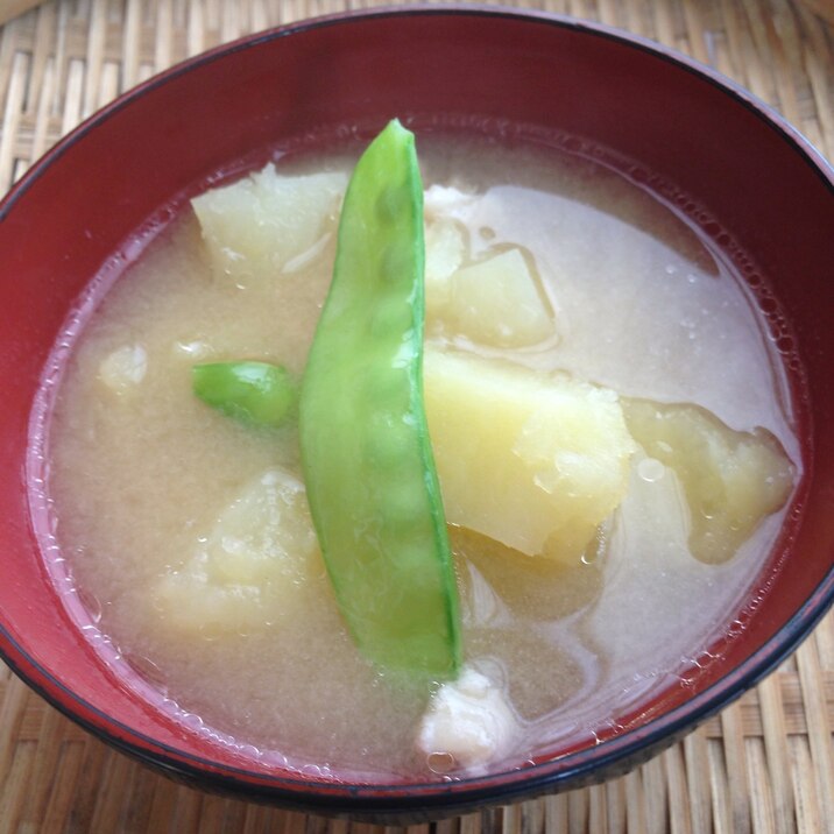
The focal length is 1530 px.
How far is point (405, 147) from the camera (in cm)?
21.6
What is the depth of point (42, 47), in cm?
27.3
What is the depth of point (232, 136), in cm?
24.3
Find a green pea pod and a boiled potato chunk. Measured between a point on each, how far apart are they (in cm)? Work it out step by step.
Green pea pod: pixel (379, 424), depth ~ 19.3 cm
Boiled potato chunk: pixel (524, 452), depth ~ 19.6 cm
Difference in the image plane ~ 1.9 cm
Depth difference = 19.6 - 19.3 = 0.3 cm
Straight-line distance = sqrt(difference in the image plane**2 + depth difference**2) = sqrt(1.9**2 + 0.3**2) = 1.9 cm
